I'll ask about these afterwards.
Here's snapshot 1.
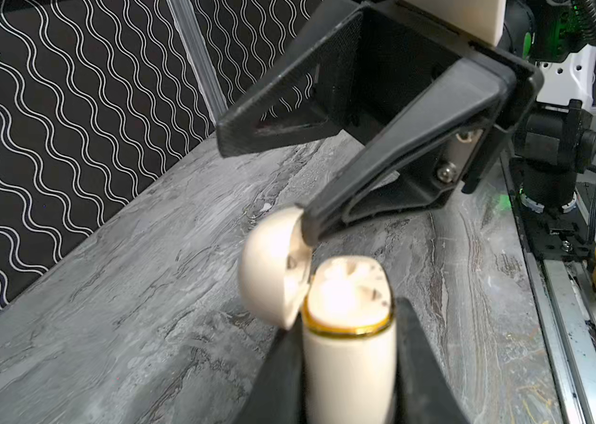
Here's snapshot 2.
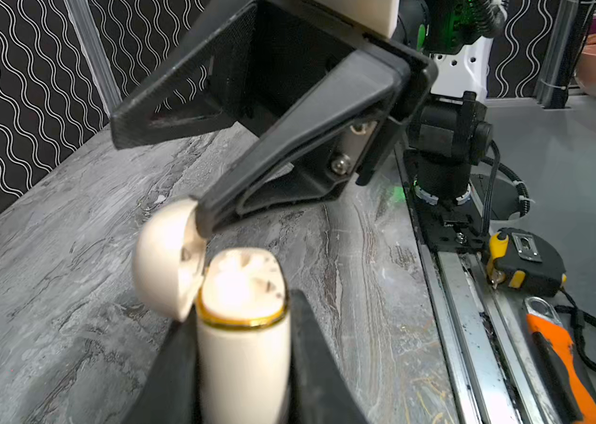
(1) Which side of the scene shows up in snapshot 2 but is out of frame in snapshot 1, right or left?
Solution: right
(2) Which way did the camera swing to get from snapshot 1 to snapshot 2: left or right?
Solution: right
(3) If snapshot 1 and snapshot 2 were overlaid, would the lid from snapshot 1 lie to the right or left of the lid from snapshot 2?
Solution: right
